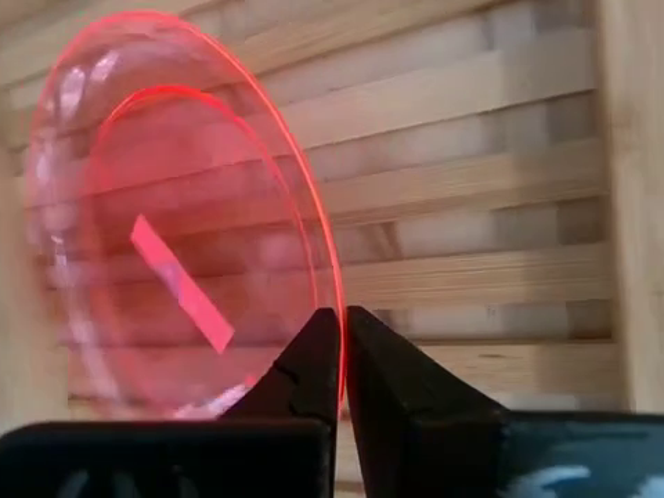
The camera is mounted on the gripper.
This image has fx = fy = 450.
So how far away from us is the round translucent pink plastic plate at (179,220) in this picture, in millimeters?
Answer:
160
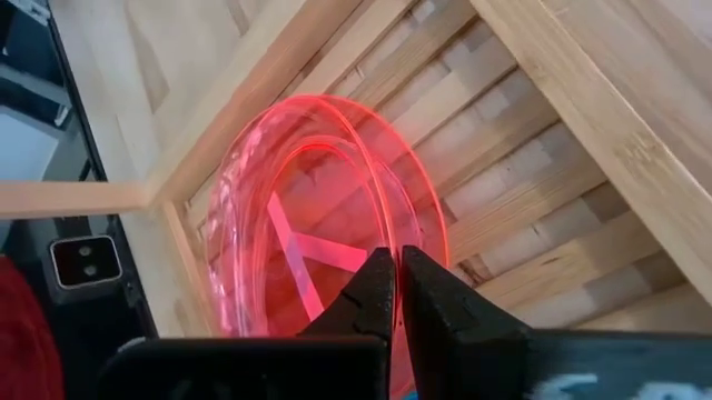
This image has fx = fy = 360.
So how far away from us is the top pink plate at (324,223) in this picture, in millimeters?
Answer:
188
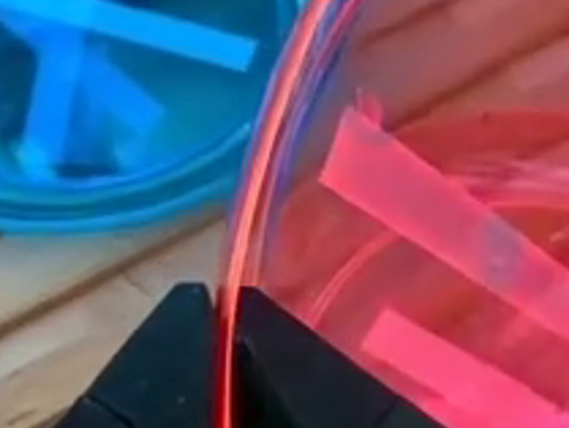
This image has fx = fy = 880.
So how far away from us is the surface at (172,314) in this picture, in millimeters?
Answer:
94
